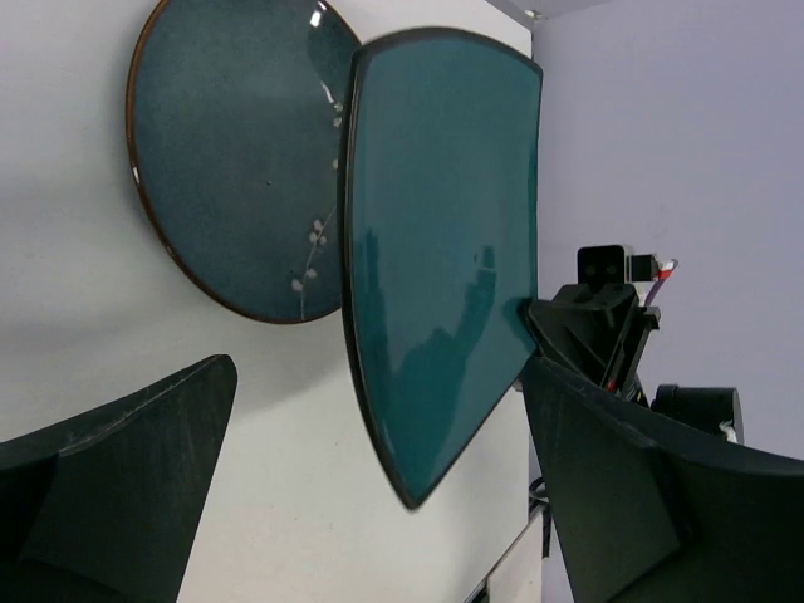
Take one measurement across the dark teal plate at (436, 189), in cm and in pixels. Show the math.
Actual span ≈ 18.5 cm
Opposite edges: (431, 492), (442, 28)
Span in pixels = √((442 − 431)² + (492 − 28)²) = 464 px
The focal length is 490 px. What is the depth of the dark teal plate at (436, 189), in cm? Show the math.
Depth = focal length × actual span ÷ span in pixels = 490 × 18.5 ÷ 464 = 19.5 cm
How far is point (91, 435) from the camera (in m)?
0.086
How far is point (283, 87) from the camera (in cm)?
31.2
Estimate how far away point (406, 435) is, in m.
0.187
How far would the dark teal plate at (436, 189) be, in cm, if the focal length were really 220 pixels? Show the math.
Depth = focal length × actual span ÷ span in pixels = 220 × 18.5 ÷ 464 = 8.8 cm
